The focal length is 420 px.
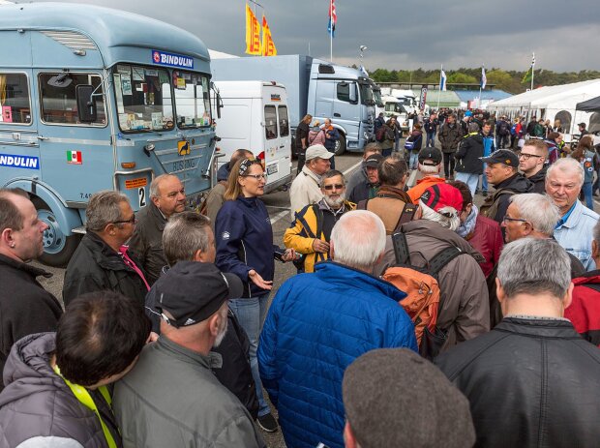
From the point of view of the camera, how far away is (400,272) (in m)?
2.21

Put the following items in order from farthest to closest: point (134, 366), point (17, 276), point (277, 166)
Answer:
1. point (277, 166)
2. point (17, 276)
3. point (134, 366)

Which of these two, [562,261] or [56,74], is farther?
[56,74]

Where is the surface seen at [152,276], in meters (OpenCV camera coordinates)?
(-1.13, 0.40, 3.24)

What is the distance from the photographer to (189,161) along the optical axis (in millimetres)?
7059

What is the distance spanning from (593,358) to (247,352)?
1.45 meters

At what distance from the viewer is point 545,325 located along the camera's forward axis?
1.48m

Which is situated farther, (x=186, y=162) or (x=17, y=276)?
(x=186, y=162)

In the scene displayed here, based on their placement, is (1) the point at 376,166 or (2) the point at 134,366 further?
(1) the point at 376,166

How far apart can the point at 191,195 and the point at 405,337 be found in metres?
5.87

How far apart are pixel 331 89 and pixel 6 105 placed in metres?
13.9

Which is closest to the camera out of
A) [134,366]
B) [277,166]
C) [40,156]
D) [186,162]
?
[134,366]

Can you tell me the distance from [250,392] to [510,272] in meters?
1.32

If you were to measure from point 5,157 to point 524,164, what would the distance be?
6.83m

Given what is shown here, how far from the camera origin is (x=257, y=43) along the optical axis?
2322cm

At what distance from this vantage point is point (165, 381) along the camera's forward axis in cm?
141

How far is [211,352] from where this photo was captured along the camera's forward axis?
178 centimetres

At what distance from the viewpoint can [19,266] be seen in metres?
2.08

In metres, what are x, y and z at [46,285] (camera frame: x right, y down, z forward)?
(-3.40, 0.83, 5.70)

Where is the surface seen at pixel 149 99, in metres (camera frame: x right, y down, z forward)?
(-2.20, -1.83, 6.20)

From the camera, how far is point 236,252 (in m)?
3.16

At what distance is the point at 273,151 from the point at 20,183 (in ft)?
17.8

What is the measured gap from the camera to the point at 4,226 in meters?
2.20
